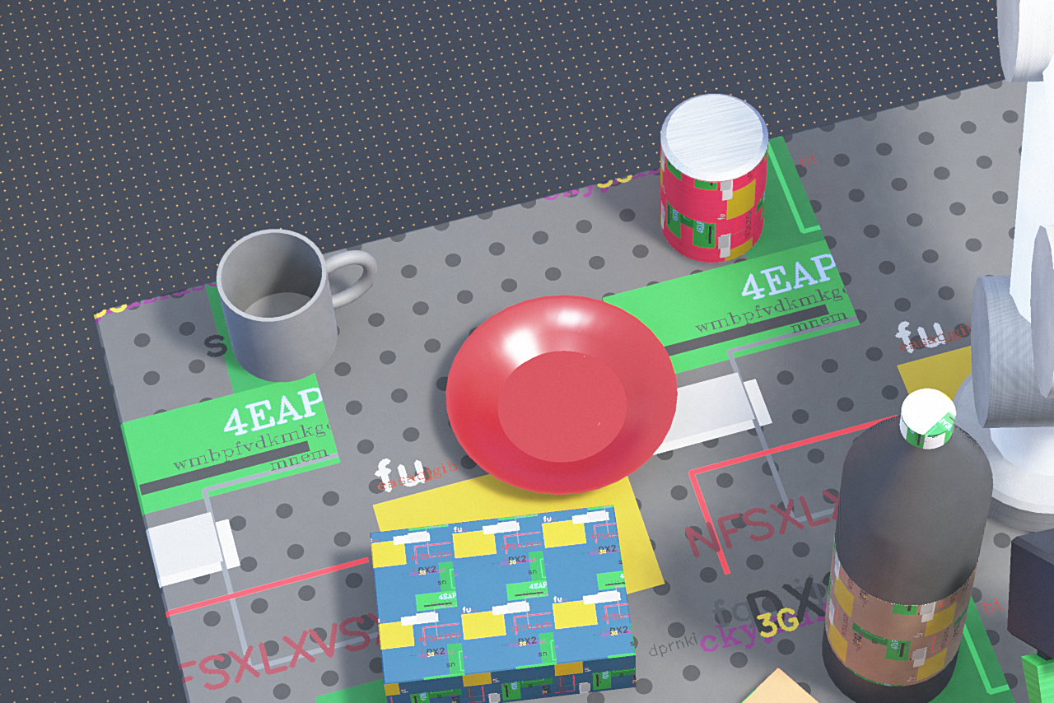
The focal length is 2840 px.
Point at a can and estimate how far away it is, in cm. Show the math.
Position in the image: (713, 178)
Opposite edges: (714, 94), (714, 263)
Apparent span = 263 − 94 = 169 px
True span ≈ 12.5 cm
Depth = focal length × true span ÷ apparent span = 2840 × 12.5 ÷ 169 = 210.1 cm
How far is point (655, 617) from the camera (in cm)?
188.0
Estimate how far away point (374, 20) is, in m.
3.019
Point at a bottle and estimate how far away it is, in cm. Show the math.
Position in the image: (905, 554)
Opposite edges: (834, 538), (979, 556)
Apparent span = √((979 − 834)² + (556 − 538)²) = 146 px
True span ≈ 8.6 cm
Depth = focal length × true span ÷ apparent span = 2840 × 8.6 ÷ 146 = 167.3 cm
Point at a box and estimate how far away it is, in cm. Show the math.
Position in the image: (503, 608)
Opposite edges: (378, 624), (626, 595)
Apparent span = √((626 − 378)² + (624 − 595)²) = 250 px
True span ≈ 16.1 cm
Depth = focal length × true span ÷ apparent span = 2840 × 16.1 ÷ 250 = 182.9 cm
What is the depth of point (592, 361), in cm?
198.0
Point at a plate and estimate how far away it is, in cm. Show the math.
Position in the image: (561, 394)
Opposite edges: (446, 394), (677, 394)
Apparent span = 677 − 446 = 231 px
True span ≈ 15.8 cm
Depth = focal length × true span ÷ apparent span = 2840 × 15.8 ÷ 231 = 194.3 cm
